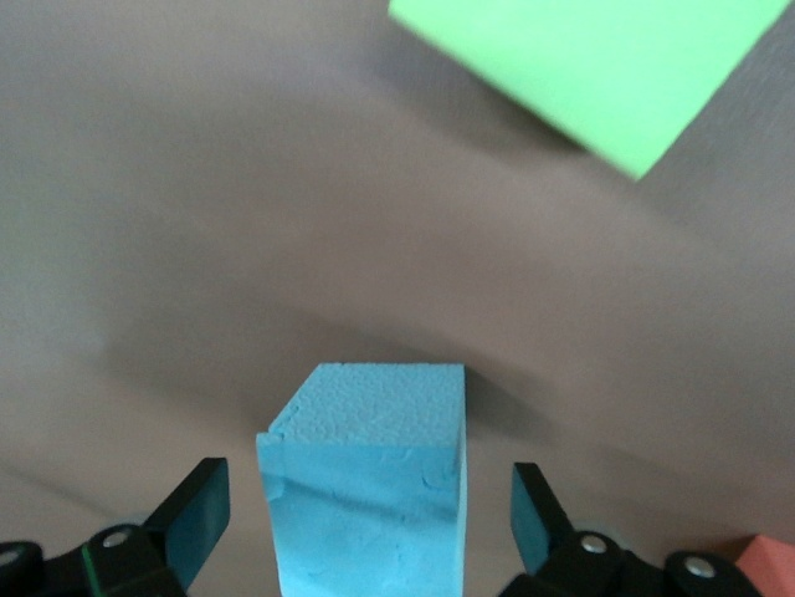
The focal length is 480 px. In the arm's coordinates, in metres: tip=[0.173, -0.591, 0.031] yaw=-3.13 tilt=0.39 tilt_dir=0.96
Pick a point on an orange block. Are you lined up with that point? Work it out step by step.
Orange block: pixel (765, 560)
Going straight down, the gripper lands at: (371, 486)
Offset right in the picture ≈ 0.143 m
Offset up in the picture ≈ -0.041 m
Picture right, in the arm's axes = (cos(yaw), sin(yaw)) = (cos(-3.13), sin(-3.13)) = (-1.000, -0.012)
Picture up, in the arm's axes = (-sin(yaw), cos(yaw)) = (0.012, -1.000)
Move = offset right × picture right + offset up × picture up = 0.143 × (-1.000, -0.012) + (-0.041) × (0.012, -1.000) = (-0.143, 0.039) m
New position = tip + move = (0.173, -0.591) + (-0.143, 0.039) = (0.030, -0.552) m
Distance to move = √((-0.143)² + 0.039²) = 0.148 m
Lined up (within 0.02 m)? 0.148 ≥ 0.02, so no
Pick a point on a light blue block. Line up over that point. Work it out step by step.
Light blue block: pixel (363, 457)
Going straight down, the gripper lands at: (371, 486)
Offset right in the picture ≈ 0.006 m
Offset up in the picture ≈ 0.033 m
Picture right, in the arm's axes = (cos(yaw), sin(yaw)) = (cos(-3.13), sin(-3.13)) = (-1.000, -0.012)
Picture up, in the arm's axes = (-sin(yaw), cos(yaw)) = (0.012, -1.000)
Move = offset right × picture right + offset up × picture up = 0.006 × (-1.000, -0.012) + 0.033 × (0.012, -1.000) = (-0.006, -0.033) m
New position = tip + move = (0.173, -0.591) + (-0.006, -0.033) = (0.167, -0.624) m
Distance to move = √((-0.006)² + (-0.033)²) = 0.034 m
Already lined up (within 0.02 m)? 0.034 ≥ 0.02, so no
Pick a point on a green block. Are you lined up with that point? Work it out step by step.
Green block: pixel (619, 74)
Going straight down, the gripper lands at: (371, 486)
Offset right in the picture ≈ 0.058 m
Offset up in the picture ≈ 0.124 m
Picture right, in the arm's axes = (cos(yaw), sin(yaw)) = (cos(-3.13), sin(-3.13)) = (-1.000, -0.012)
Picture up, in the arm's axes = (-sin(yaw), cos(yaw)) = (0.012, -1.000)
Move = offset right × picture right + offset up × picture up = 0.058 × (-1.000, -0.012) + 0.124 × (0.012, -1.000) = (-0.057, -0.125) m
New position = tip + move = (0.173, -0.591) + (-0.057, -0.125) = (0.116, -0.716) m
Distance to move = √((-0.057)² + (-0.125)²) = 0.137 m
Lined up (within 0.02 m)? 0.137 ≥ 0.02, so no
